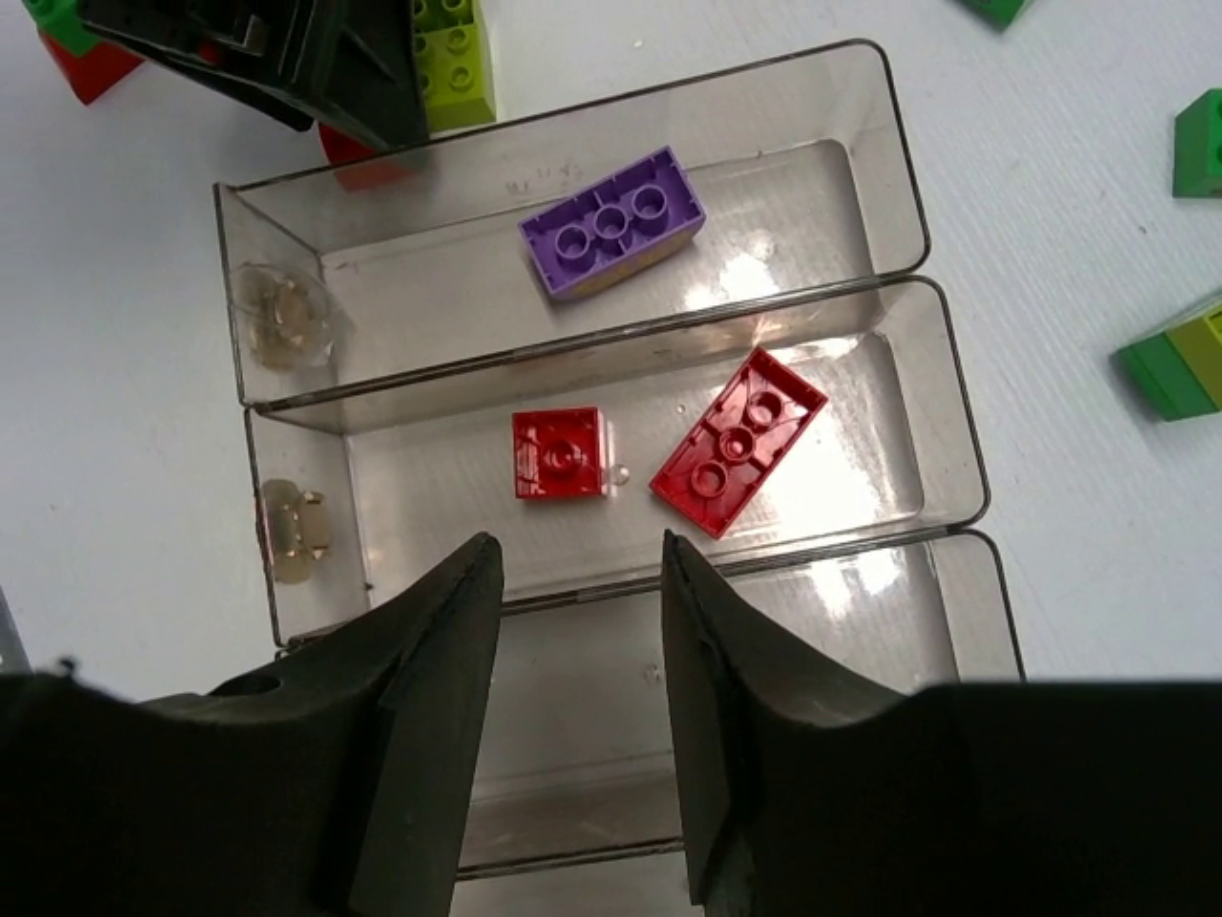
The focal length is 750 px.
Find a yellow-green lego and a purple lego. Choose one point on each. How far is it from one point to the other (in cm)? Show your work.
Yellow-green lego: pixel (451, 37), depth ≈ 29.4 cm
Purple lego: pixel (617, 228), depth ≈ 29.0 cm
Difference across the image ≈ 10.2 cm
Depth difference = 29.4 − 29.0 = 0.4 cm
Total distance = √(difference across the image² + depth difference²) = √(10.2² + 0.4²) = 10.2 cm
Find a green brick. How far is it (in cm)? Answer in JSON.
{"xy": [1190, 151], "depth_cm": 27.1}
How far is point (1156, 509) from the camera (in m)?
0.27
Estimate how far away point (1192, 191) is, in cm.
27.3
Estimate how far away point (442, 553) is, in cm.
30.1
